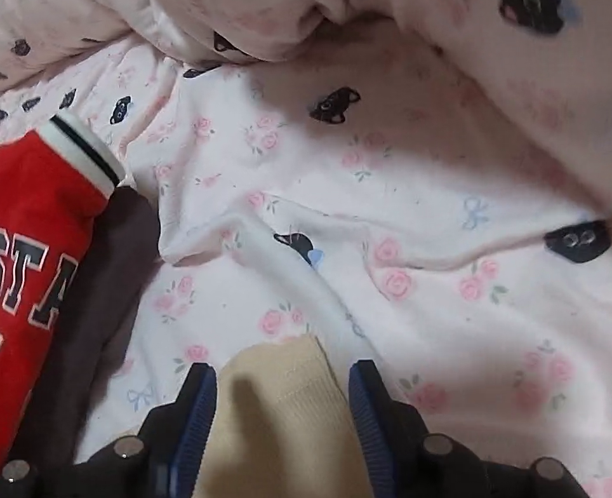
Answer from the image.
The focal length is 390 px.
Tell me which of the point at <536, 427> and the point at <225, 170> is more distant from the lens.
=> point at <225, 170>
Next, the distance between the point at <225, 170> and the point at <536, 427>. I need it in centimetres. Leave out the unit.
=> 21.5
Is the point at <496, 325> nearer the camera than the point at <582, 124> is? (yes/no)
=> No.
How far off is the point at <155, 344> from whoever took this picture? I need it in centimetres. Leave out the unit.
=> 18.5
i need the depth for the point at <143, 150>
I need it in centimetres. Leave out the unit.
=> 25.8
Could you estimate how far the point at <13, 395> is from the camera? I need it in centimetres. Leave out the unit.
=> 13.4
